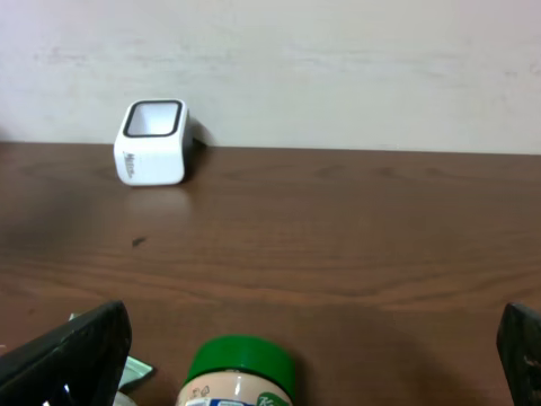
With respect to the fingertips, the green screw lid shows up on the left side of the frame.
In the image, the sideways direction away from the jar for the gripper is right.
